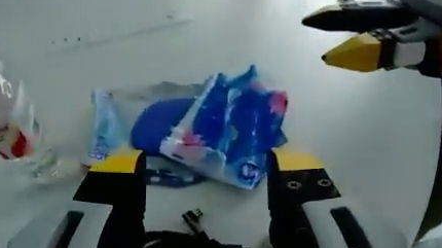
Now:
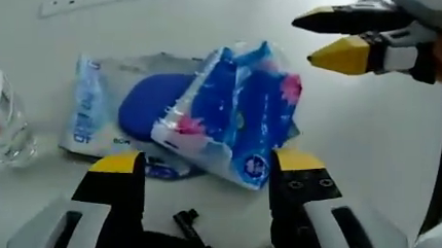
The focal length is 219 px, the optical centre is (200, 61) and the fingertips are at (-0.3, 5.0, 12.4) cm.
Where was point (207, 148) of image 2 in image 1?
[206, 157]
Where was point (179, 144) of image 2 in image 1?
[183, 155]
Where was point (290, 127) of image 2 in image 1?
[279, 136]
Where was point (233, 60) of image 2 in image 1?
[226, 83]
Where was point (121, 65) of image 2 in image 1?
[130, 94]
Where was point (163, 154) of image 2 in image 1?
[171, 166]
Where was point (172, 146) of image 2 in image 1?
[178, 158]
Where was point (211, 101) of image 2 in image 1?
[208, 119]
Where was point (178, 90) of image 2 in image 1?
[180, 112]
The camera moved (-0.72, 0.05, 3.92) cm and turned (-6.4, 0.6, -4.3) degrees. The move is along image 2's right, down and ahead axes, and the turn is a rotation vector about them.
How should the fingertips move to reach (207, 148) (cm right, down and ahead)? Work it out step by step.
Same point in image 1: (206, 157)
Lens distortion: too large to triangulate
Estimated depth ~ 14.8 cm
Right of the camera ~ 0.5 cm
Down from the camera ~ 6.3 cm
From the fingertips = (right, down, depth) - fingertips = (0.5, 6.3, 14.8) - (-0.3, 5.0, 12.4) = (0.8, 1.3, 2.4) cm
Would closing now pinch that exact spot? no
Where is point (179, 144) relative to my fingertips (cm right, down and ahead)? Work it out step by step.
Same point in image 1: (183, 155)
Lens distortion: too large to triangulate
Estimated depth ~ 16.1 cm
Right of the camera ~ -1.6 cm
Down from the camera ~ 6.5 cm
From the fingertips = (right, down, depth) - fingertips = (-1.6, 6.5, 16.1) - (-0.3, 5.0, 12.4) = (-1.3, 1.5, 3.7) cm
Would closing now pinch that exact spot? no
